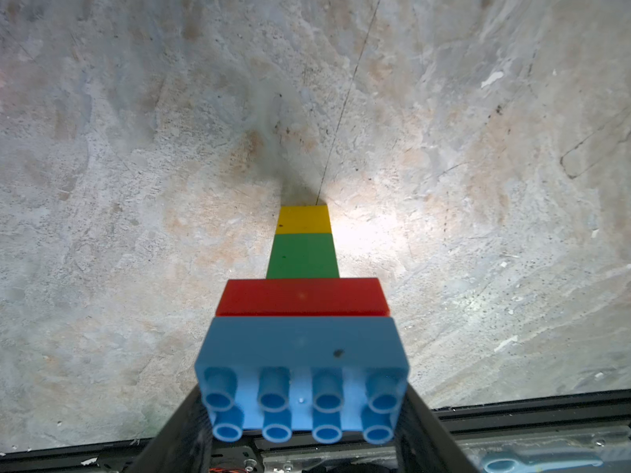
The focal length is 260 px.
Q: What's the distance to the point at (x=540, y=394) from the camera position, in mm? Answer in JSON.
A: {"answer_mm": 276}
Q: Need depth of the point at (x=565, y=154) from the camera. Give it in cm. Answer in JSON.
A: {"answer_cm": 16.9}
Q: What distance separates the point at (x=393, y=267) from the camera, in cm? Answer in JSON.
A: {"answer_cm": 20.3}
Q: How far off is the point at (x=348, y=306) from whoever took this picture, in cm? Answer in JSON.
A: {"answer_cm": 9.7}
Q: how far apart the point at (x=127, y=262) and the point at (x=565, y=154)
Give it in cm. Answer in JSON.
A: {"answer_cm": 30.1}
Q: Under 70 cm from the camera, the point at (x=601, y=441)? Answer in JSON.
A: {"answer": true}
